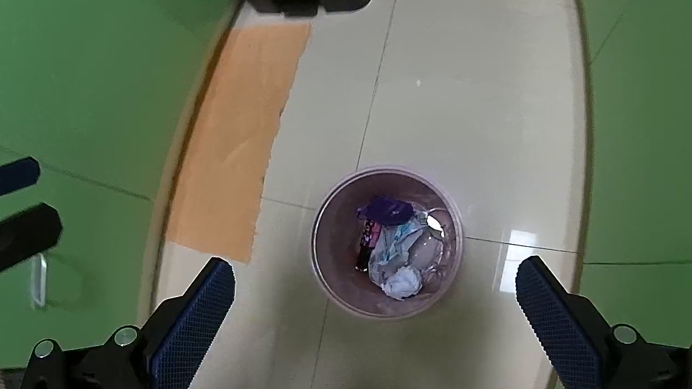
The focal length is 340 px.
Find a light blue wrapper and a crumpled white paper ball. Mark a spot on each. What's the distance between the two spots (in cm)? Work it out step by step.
Light blue wrapper: at (392, 244), depth ≈ 54.1 cm
Crumpled white paper ball: at (403, 283), depth ≈ 51.5 cm
Difference across the image ≈ 6.1 cm
Depth difference = 54.1 - 51.5 = 2.6 cm
Total distance = √(difference across the image² + depth difference²) = √(6.1² + 2.6²) = 6.6 cm
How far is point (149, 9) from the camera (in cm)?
57.7
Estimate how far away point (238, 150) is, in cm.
76.9
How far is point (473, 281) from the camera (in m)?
0.601
